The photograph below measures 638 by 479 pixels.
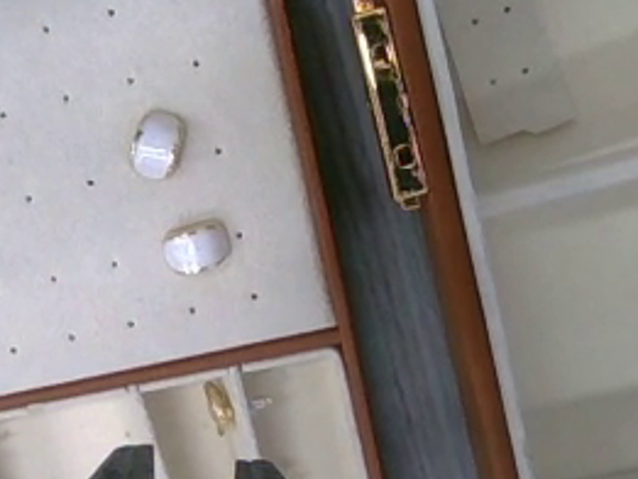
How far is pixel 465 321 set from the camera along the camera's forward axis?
0.589 feet

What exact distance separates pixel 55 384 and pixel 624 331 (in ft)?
0.446

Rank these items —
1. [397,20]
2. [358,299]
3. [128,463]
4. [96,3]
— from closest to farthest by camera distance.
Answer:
[128,463] → [397,20] → [96,3] → [358,299]

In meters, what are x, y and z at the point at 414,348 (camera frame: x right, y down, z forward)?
(0.023, 0.027, 0.240)

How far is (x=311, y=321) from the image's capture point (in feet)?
0.711

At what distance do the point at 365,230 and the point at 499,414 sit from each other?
0.066m

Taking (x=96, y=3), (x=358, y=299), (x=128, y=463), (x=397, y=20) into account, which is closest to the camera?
(x=128, y=463)

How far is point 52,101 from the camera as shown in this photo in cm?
20.5

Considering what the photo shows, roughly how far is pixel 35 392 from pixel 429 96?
0.379 feet

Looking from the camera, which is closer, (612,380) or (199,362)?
(199,362)

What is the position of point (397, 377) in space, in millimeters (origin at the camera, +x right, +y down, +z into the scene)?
(19, 35, 242)

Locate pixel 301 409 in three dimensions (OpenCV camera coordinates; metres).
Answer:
(-0.004, 0.042, 0.236)

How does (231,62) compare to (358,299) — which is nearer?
(231,62)

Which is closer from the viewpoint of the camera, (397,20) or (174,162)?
(397,20)

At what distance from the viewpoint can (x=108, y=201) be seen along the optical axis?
21.0 cm

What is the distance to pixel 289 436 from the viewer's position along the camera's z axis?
24.0 cm

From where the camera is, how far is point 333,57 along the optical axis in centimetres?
22.4

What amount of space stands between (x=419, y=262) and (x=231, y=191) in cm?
5.2

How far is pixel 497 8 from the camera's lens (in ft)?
0.713

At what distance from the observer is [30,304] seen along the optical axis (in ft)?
0.704

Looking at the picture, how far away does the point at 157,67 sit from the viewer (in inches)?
8.03

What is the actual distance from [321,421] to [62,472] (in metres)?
0.071

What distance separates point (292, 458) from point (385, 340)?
39 mm
